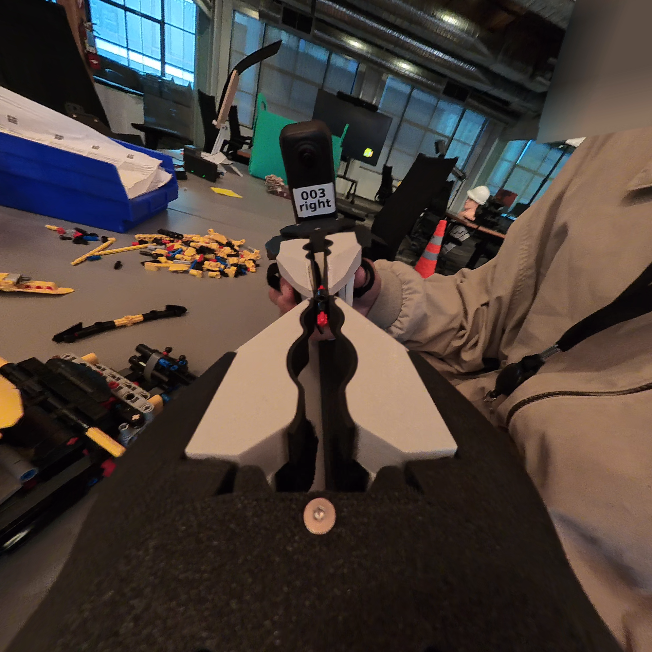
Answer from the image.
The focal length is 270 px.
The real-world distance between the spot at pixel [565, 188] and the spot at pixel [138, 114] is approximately 5.943 m.
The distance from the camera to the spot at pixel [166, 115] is 4.939 m.
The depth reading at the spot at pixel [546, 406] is 0.210 m.
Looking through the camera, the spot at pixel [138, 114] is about 4.230 m away.
